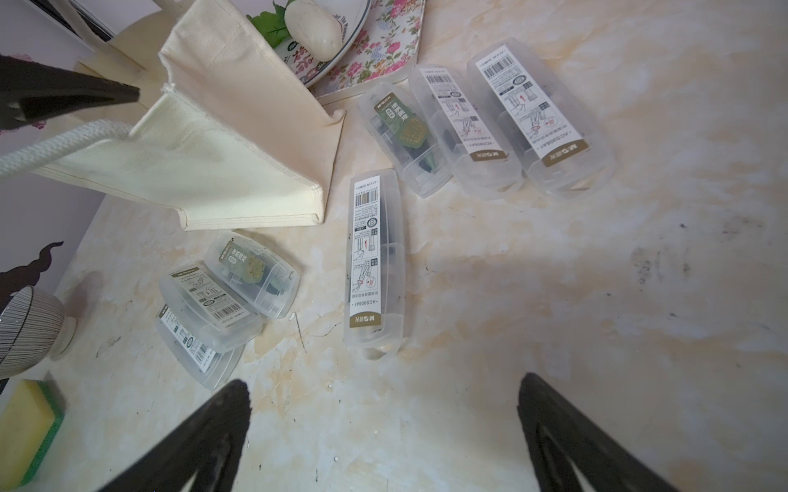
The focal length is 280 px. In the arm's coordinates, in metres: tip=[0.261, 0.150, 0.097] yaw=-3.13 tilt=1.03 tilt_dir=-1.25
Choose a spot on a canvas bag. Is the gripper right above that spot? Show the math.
Canvas bag: pixel (228, 152)
Where the gripper would land: (452, 394)
Offset right in the image ≈ -0.124 m
Offset up in the image ≈ 0.146 m
Image right, in the arm's axes = (cos(yaw), sin(yaw)) = (cos(-3.13), sin(-3.13)) = (-1.000, -0.012)
Image up, in the arm's axes = (-sin(yaw), cos(yaw)) = (0.012, -1.000)
Move = offset right × image right + offset up × image up = -0.124 × (-1.000, -0.012) + 0.146 × (0.012, -1.000) = (0.126, -0.145) m
New position = tip + move = (0.261, 0.150) + (0.126, -0.145) = (0.387, 0.005) m
Distance to move = √(0.126² + (-0.145)²) = 0.192 m
Lined up (within 0.02 m)? 0.192 ≥ 0.02, so no
